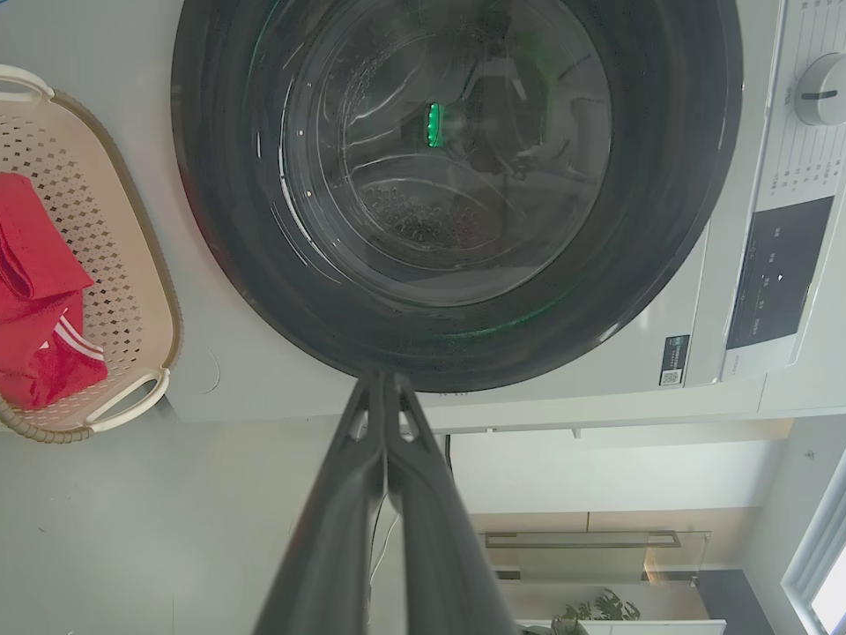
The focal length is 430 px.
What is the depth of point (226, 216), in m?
0.416
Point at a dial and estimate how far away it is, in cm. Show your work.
Position in the image: (833, 77)
Edges: (833, 53), (833, 125)
Apparent size = 125 - 53 = 72 px
True size: about 5.7 cm
Depth = focal length * true size / apparent size = 430 * 5.7 / 72 = 34.0 cm
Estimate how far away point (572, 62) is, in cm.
36.5
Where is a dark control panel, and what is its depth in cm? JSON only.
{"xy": [776, 273], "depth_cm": 42.6}
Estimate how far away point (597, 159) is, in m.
0.388
